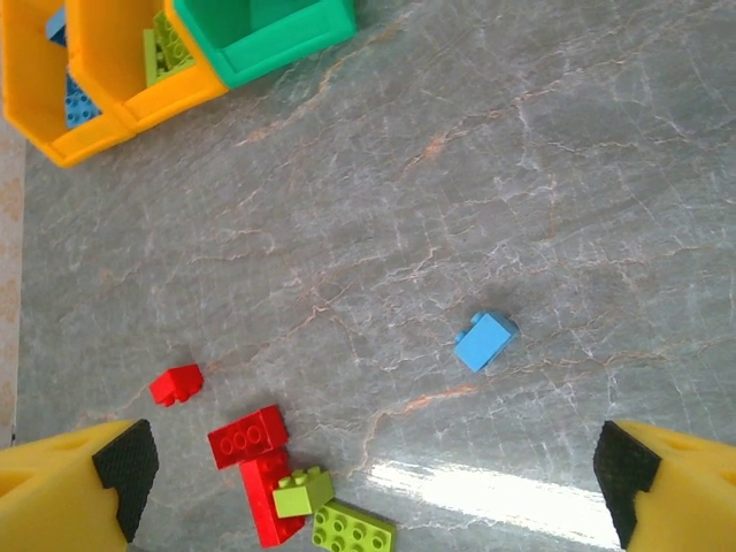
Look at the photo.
<question>Which way does the light blue brick at (484, 340) travel if it's shoved outward, away from the photo's middle, left or right?</question>
<answer>right</answer>
<question>After a top-bottom mirror of this image, would the part of the orange-yellow bins at (173, 86) sit in the right or left half?</question>
<answer>left</answer>
